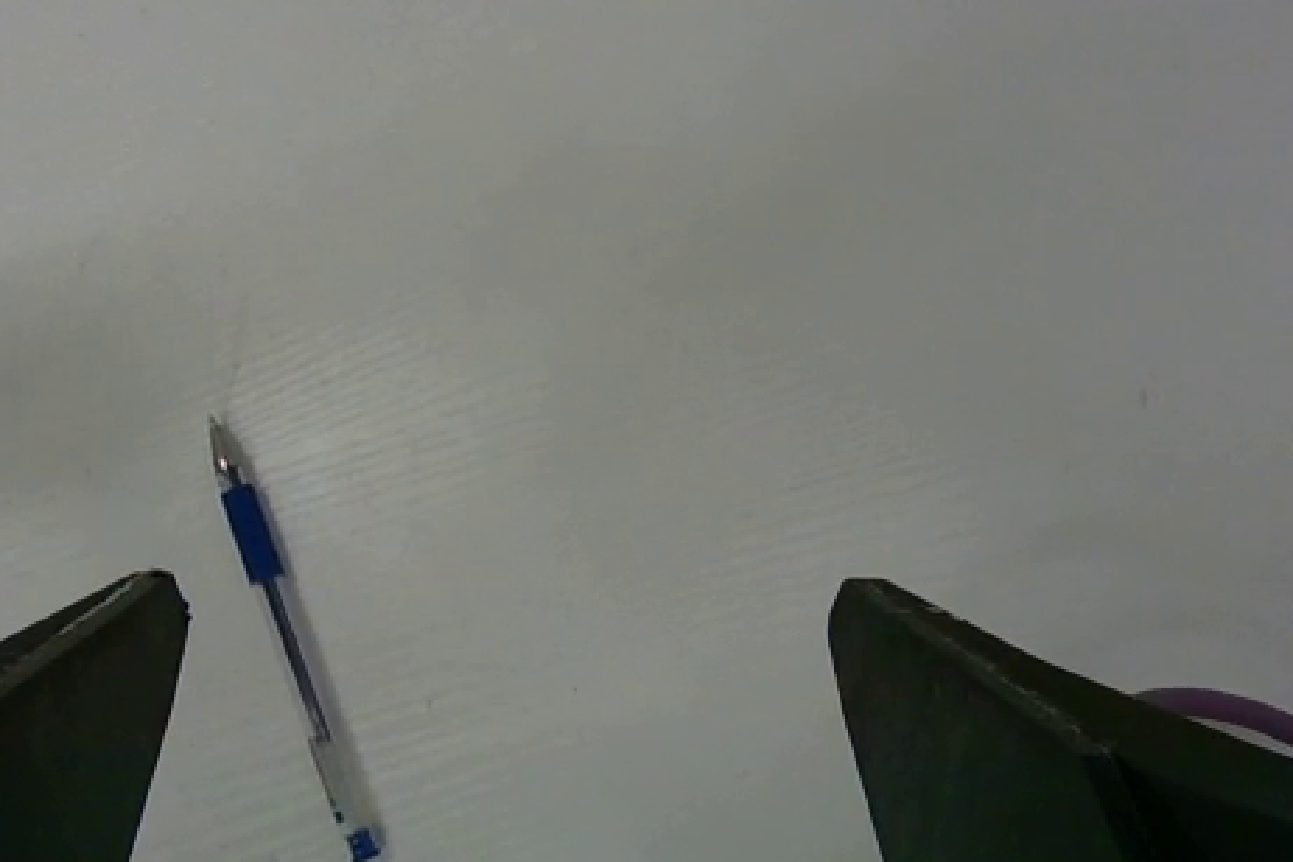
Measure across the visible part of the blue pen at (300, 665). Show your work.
Real span ≈ 13.6 cm
Endpoints: (212, 418), (370, 860)
Span in the image = sqrt((370 - 212)^2 + (860 - 418)^2) = 469 px
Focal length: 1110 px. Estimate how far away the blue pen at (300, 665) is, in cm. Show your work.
Distance from the camera = focal length * real span / span in the image = 1110 * 13.6 / 469 = 32.2 cm
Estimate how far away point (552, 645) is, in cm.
30.6
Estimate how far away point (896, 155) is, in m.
0.314
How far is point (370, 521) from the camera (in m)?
0.321
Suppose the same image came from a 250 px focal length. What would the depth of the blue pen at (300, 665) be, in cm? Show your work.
Distance from the camera = focal length * real span / span in the image = 250 * 13.6 / 469 = 7.2 cm
